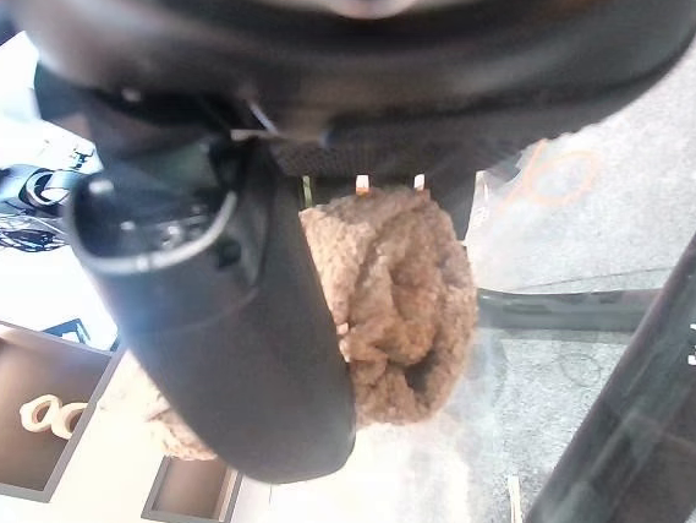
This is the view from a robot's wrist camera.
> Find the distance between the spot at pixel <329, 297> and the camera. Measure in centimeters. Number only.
7.8
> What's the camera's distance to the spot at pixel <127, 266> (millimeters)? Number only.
51
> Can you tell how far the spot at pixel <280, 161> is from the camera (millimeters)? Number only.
64
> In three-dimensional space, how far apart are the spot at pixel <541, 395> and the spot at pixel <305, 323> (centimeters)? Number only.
66.2
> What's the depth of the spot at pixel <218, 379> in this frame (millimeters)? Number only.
63
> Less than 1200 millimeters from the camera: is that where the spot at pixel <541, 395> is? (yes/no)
yes
